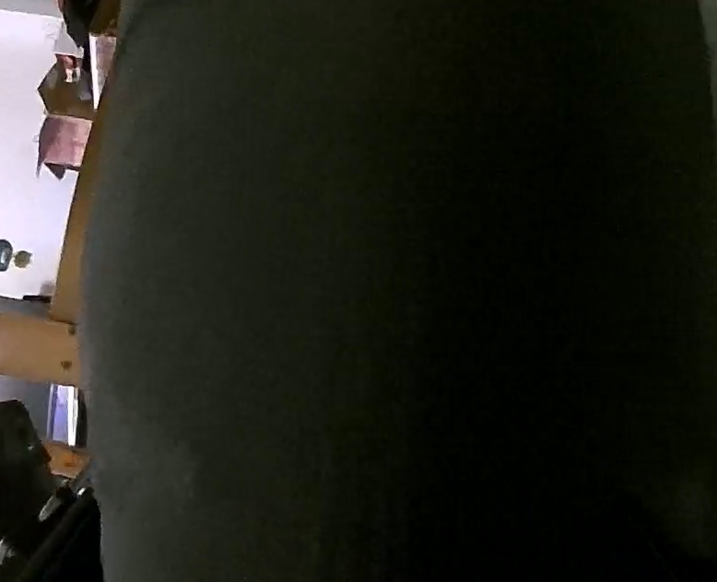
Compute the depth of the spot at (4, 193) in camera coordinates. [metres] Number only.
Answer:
1.854
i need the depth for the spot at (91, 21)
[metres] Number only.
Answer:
0.919
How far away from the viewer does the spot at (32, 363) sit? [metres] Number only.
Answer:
0.729
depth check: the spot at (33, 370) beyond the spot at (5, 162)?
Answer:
No
